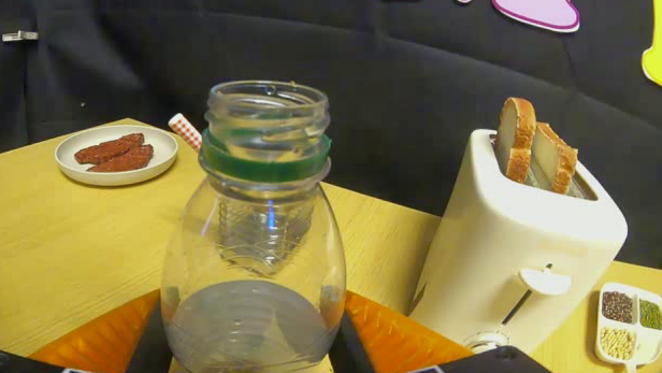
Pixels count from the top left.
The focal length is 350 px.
The distance from the camera to point (503, 88) is 460 mm.
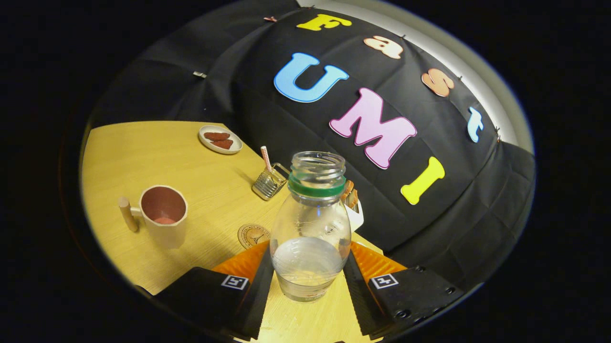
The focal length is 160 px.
The distance from the camera to point (426, 129) is 591 mm.
